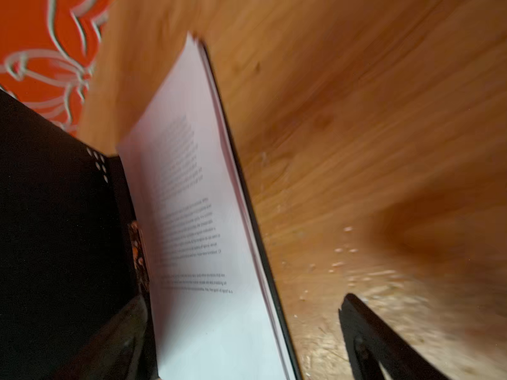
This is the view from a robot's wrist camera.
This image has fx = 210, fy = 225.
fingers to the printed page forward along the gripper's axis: 5.6 centimetres
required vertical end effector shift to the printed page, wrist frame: down 12.4 centimetres
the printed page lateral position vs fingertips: left 2.2 centimetres
